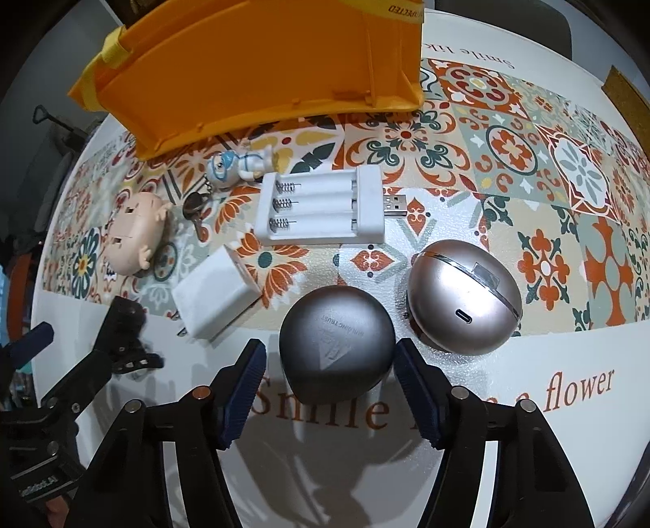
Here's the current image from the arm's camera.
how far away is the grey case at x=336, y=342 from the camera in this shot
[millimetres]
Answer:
about 103mm
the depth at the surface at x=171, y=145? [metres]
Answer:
about 0.185m
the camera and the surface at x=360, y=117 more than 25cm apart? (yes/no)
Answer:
no
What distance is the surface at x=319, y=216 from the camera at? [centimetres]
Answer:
about 14.4cm
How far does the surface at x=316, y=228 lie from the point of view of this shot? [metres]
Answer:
about 0.142m
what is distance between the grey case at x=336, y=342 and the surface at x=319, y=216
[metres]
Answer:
about 0.076m
